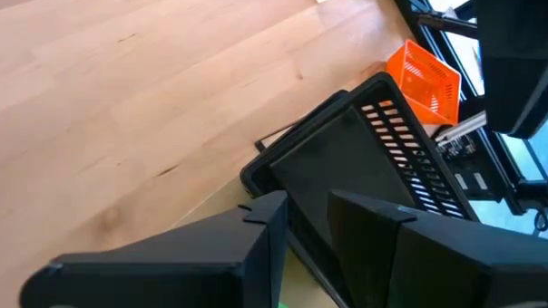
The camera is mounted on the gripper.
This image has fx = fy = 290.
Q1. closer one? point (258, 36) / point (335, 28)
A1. Point (258, 36) is nearer the lens.

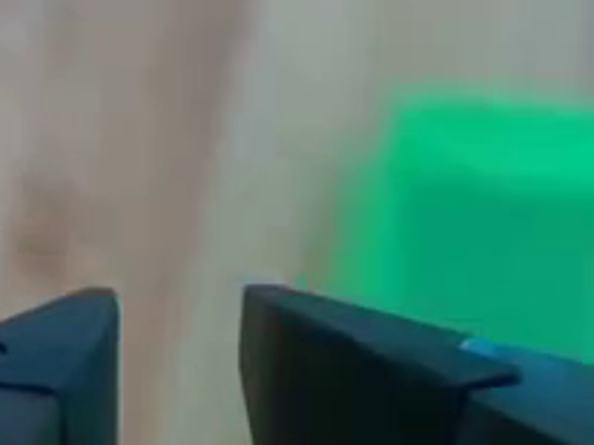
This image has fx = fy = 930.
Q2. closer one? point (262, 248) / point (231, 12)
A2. Point (262, 248) is nearer the lens.

